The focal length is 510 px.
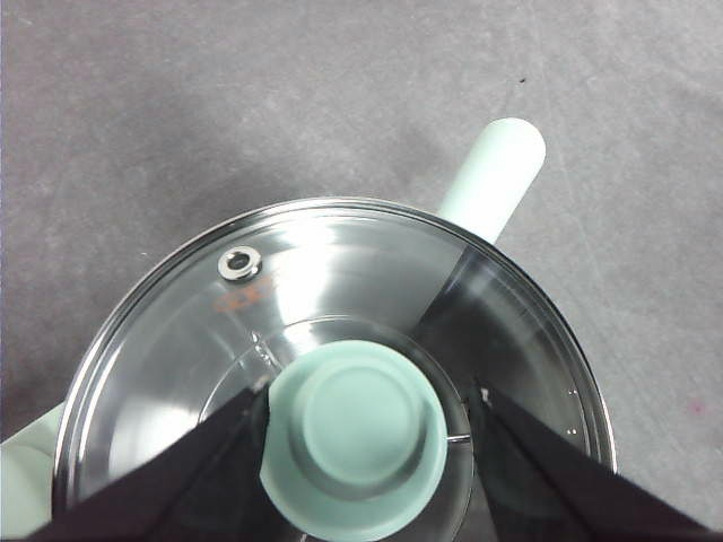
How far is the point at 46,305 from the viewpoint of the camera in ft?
0.973

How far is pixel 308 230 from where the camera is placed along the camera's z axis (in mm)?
176

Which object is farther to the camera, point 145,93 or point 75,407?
point 145,93

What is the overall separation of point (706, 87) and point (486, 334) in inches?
14.67

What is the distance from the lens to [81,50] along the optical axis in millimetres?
367

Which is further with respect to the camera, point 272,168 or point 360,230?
point 272,168

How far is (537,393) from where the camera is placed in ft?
0.542

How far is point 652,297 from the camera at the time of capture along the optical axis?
340mm

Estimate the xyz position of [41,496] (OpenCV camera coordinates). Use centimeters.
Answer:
(-12.1, 8.3, 18.8)

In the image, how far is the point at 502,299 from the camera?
17.8 centimetres

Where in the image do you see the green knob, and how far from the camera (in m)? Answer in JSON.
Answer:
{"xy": [356, 434], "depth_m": 0.119}

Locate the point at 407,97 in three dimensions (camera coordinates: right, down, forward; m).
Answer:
(0.027, -0.129, 0.379)

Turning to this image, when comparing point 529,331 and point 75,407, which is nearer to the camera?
point 75,407

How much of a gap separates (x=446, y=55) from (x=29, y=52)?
302mm

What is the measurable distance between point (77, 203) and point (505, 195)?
262 mm

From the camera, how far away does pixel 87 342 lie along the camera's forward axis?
0.291 meters

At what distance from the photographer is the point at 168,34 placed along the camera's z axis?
0.379 meters

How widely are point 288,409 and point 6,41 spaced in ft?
1.286
